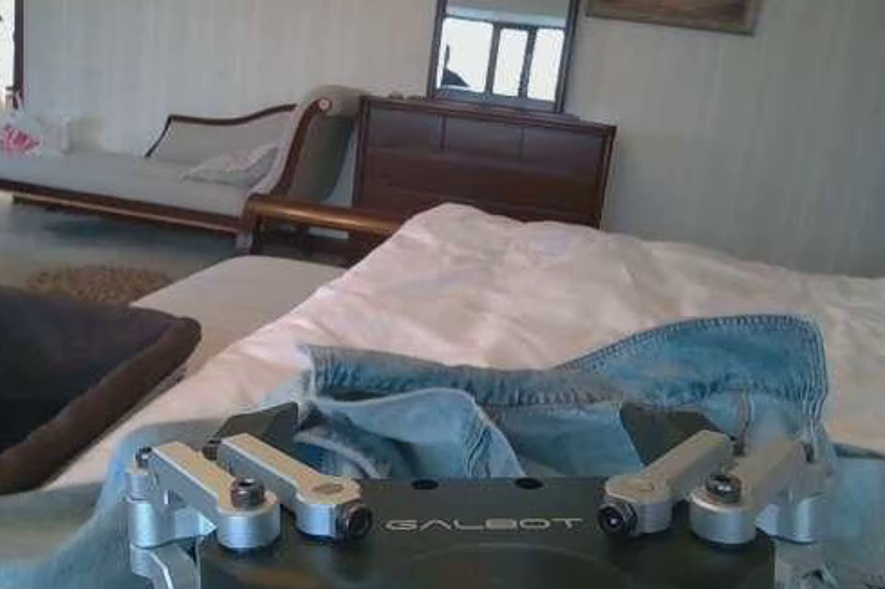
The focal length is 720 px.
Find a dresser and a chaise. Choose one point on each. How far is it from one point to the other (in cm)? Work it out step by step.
Dresser: at (427, 152), depth ≈ 328.5 cm
Chaise: at (118, 185), depth ≈ 327.9 cm
Offset across the image ≈ 143.2 cm
Depth offset = 328.5 - 327.9 = 0.6 cm
Distance = sqrt(offset across the image^2 + depth offset^2) = sqrt(143.2^2 + 0.6^2) = 143.2 cm
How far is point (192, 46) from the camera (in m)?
3.859
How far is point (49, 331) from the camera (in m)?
0.687
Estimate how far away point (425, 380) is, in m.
0.526
